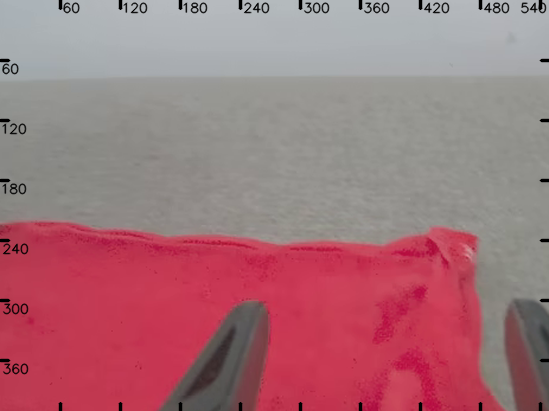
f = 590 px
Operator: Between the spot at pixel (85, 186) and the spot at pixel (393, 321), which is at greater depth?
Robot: the spot at pixel (85, 186)
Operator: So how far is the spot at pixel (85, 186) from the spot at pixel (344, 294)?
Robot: 0.150 metres
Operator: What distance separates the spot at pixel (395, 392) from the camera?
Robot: 0.189 metres
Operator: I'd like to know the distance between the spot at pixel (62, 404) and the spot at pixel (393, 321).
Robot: 0.120 metres
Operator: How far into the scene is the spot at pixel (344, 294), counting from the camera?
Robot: 0.228 metres
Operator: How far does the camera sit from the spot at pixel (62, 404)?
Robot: 0.217 metres
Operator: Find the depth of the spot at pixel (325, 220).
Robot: 0.266 metres
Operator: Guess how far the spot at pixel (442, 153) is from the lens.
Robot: 0.298 metres
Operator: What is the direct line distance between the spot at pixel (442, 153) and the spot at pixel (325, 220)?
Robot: 0.080 metres
